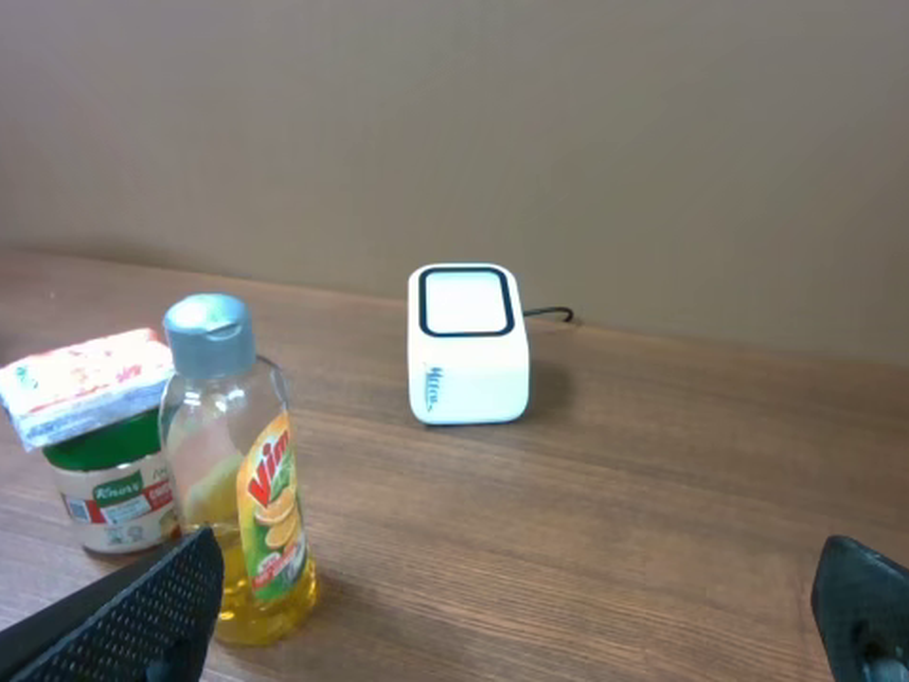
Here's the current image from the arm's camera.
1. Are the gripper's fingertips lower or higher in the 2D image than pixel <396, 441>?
lower
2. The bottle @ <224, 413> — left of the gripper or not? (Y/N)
Y
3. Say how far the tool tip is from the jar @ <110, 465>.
~0.294 metres
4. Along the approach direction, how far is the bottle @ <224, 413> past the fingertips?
~0.137 metres
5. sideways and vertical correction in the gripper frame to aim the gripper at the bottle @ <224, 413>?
left 0.118 metres, down 0.057 metres
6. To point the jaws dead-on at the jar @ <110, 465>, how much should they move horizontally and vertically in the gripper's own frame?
left 0.205 metres, down 0.113 metres
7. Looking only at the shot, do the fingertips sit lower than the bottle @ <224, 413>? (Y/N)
Y
